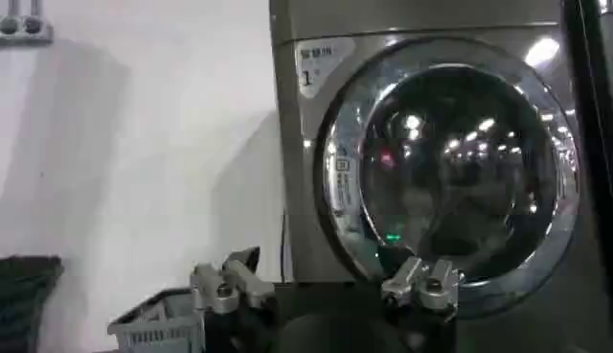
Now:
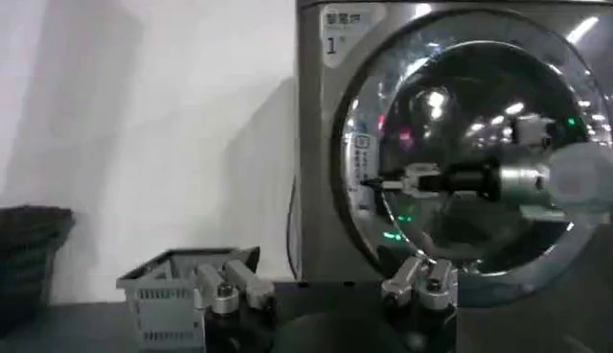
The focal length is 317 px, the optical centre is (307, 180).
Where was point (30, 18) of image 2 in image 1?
[20, 72]
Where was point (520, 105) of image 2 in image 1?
[490, 122]
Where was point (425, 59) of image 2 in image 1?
[395, 85]
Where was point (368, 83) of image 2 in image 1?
[343, 110]
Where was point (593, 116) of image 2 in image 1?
[557, 128]
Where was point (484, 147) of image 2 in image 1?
[462, 162]
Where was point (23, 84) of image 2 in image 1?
[12, 135]
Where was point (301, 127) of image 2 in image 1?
[284, 156]
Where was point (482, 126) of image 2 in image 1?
[458, 143]
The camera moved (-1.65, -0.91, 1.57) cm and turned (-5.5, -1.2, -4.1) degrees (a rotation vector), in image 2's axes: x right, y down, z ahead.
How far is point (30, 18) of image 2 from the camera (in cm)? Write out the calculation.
Same point in image 1: (20, 72)
Lens distortion: small
With the camera's turn undone = (20, 72) rotated by (5.5, 1.2, 4.1) degrees = (30, 18)
Disparity in x = 30 - 30 = 0 px, too small to triangulate
Estimated depth ≈ 133.1 cm
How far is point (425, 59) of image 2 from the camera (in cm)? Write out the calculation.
Same point in image 1: (395, 85)
Lens distortion: small
With the camera's turn undone = (395, 85) rotated by (5.5, 1.2, 4.1) degrees = (413, 57)
Disparity in x = 413 - 425 = -12 px
Pixels from centre = 413 - 307 = 106 px
Depth = (focal length · move right - pixels from centre · move ahead) / disparity = (317 · (-1.65) - 106 · 1.57) / (-12) = (-523.05 - 166.42) / (-12) = -689.47 / (-12) = 57.5 cm
